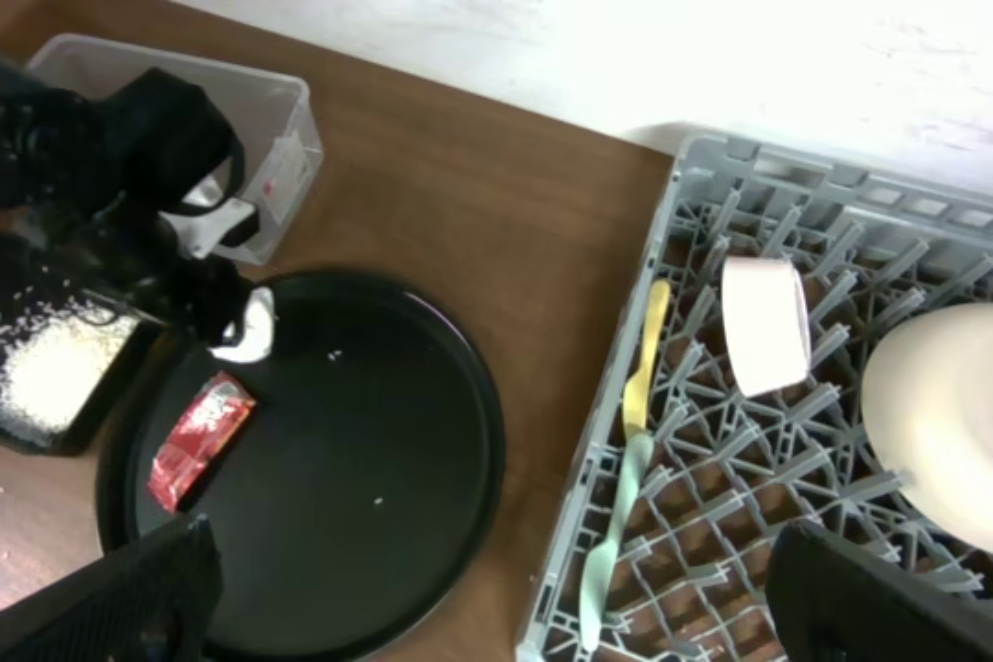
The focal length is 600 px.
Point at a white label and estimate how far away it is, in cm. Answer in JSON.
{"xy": [282, 186], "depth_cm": 61.3}
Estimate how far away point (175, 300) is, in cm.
43.4
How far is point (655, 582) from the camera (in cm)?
48.0
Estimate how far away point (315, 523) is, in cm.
51.9
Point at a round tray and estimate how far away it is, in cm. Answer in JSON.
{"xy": [346, 497], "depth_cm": 52.8}
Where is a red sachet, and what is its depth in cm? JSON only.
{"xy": [216, 414], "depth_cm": 55.1}
